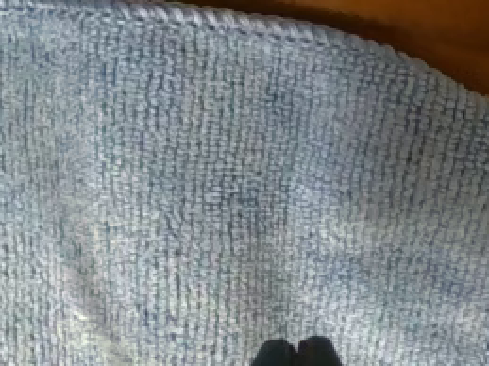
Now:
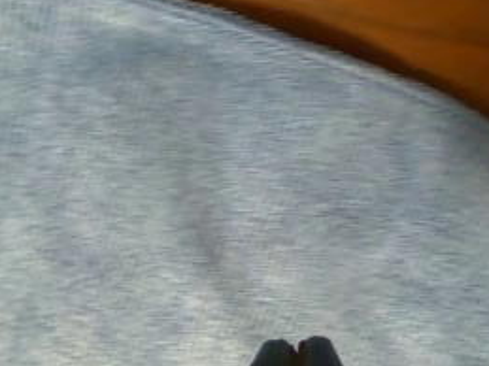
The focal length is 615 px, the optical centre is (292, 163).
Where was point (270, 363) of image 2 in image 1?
on the gripper
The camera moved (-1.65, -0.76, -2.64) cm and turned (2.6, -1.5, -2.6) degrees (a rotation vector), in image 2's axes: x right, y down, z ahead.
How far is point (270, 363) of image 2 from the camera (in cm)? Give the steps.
Match in image 1: it moves with the camera, so can't triangulate
Depth: about 8.3 cm
